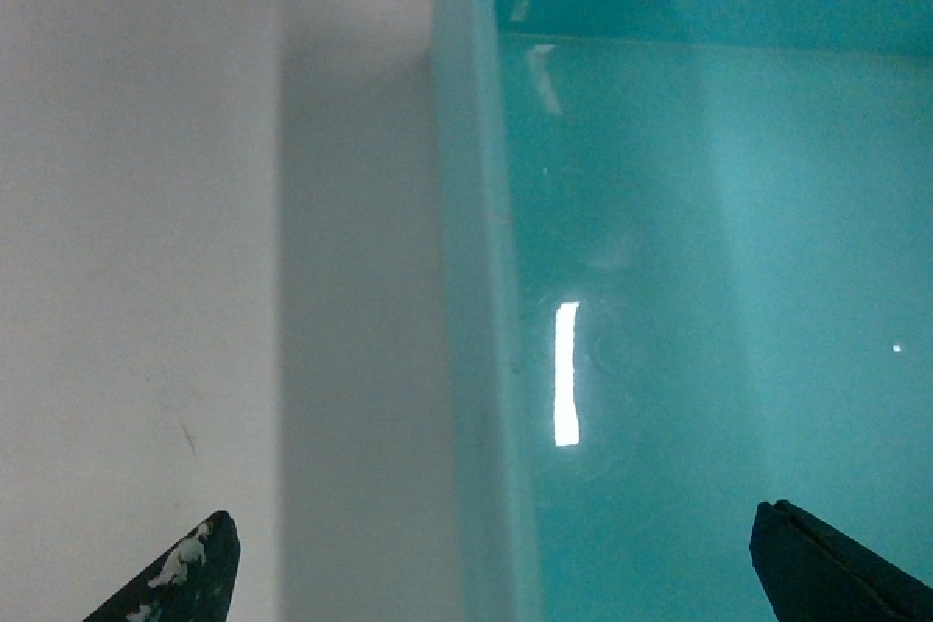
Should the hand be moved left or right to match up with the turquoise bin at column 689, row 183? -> right
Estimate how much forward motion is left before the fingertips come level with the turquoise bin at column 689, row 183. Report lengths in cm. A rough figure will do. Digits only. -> 14
